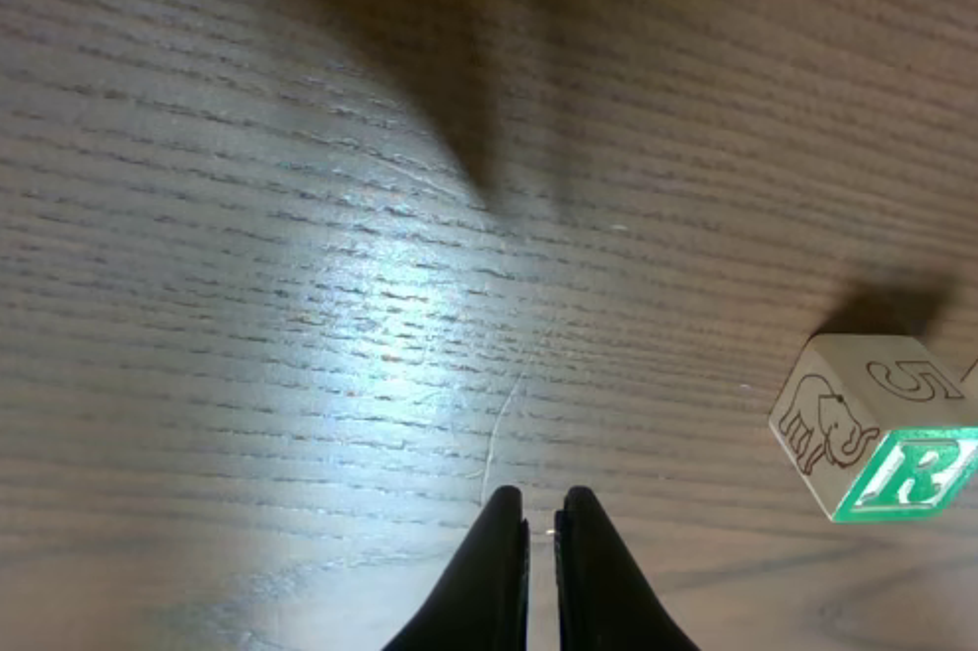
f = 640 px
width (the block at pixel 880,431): 1.8 in
